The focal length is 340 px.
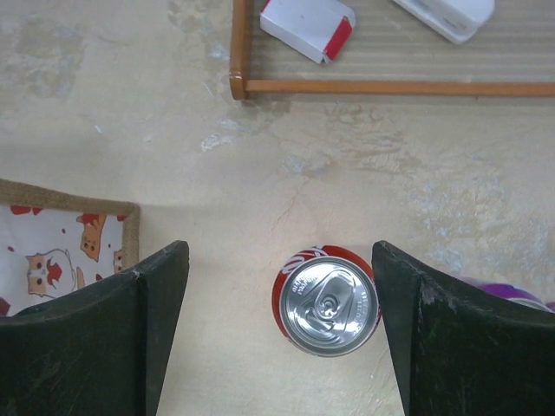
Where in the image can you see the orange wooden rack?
(347,87)

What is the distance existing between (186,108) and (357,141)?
0.164 m

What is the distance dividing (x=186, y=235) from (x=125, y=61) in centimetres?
18.5

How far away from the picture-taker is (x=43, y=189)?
20.6 centimetres

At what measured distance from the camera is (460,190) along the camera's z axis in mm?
301

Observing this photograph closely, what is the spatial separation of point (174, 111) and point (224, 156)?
67 millimetres

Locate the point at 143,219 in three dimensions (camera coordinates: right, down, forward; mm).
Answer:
(-130, 7, 316)

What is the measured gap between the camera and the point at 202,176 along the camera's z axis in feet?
1.039

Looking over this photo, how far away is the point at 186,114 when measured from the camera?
0.324 meters

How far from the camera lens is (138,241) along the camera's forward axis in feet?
1.027

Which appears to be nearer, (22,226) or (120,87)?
(22,226)

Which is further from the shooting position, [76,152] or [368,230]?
[76,152]

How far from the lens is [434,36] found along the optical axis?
0.314 metres

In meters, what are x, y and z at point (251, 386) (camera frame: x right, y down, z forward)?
(-0.028, 0.152, 0.295)

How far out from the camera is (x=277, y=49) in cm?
32.1

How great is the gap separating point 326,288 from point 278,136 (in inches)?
6.83

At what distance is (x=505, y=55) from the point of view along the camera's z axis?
0.309 metres

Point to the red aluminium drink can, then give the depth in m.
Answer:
(327,306), 0.185 m

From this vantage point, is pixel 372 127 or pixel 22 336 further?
pixel 372 127
